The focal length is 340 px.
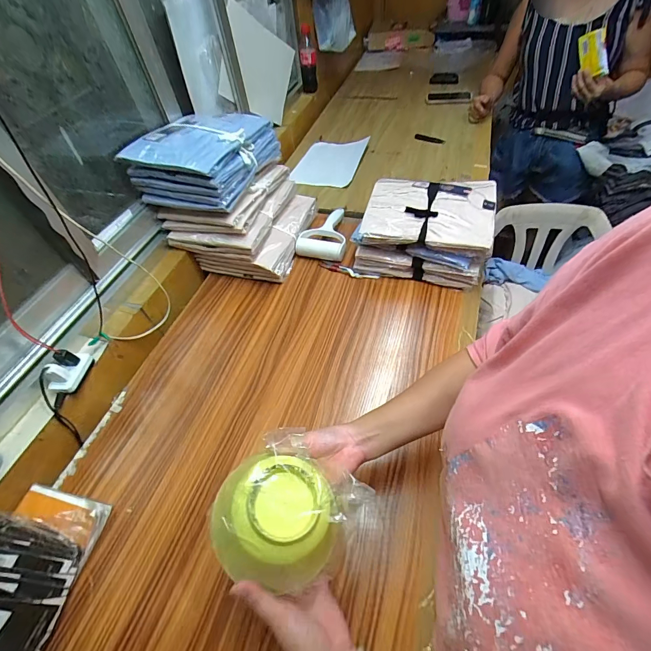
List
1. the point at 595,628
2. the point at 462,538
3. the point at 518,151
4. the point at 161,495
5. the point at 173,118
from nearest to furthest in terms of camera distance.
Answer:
1. the point at 595,628
2. the point at 462,538
3. the point at 161,495
4. the point at 173,118
5. the point at 518,151

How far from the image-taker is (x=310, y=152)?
112.5 centimetres

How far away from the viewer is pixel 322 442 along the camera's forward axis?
16.66 inches

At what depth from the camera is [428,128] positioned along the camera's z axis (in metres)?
1.163

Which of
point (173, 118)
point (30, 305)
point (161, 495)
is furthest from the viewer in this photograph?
point (173, 118)

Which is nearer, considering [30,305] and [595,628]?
[595,628]

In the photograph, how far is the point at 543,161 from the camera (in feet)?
4.041

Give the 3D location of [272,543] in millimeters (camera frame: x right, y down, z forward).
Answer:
(-49, 200, 316)

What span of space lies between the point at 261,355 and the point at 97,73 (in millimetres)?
630

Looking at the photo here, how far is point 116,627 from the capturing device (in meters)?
0.453

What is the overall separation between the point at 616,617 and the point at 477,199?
2.300 ft

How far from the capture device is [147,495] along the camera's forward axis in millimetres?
536

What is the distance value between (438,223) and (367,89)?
1.091 meters

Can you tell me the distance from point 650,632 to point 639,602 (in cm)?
1.0

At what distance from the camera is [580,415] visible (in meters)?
0.204

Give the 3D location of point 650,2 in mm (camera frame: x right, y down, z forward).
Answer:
(889, -883, 944)

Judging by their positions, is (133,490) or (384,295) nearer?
(133,490)

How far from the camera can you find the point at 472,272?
69.2 centimetres

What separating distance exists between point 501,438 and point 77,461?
654mm

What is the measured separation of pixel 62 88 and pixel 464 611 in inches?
39.06

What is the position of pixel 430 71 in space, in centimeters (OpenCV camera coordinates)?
(45.1, -109.7, 148.7)

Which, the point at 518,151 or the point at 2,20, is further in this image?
the point at 518,151

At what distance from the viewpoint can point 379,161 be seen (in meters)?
1.104
